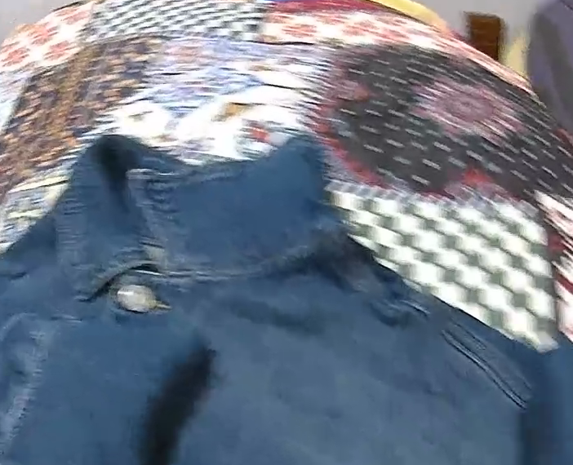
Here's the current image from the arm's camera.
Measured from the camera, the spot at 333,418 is 10 inches away.
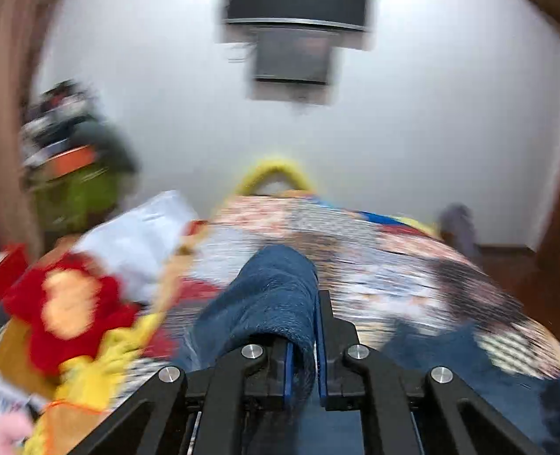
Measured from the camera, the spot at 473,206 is 60 inches away.
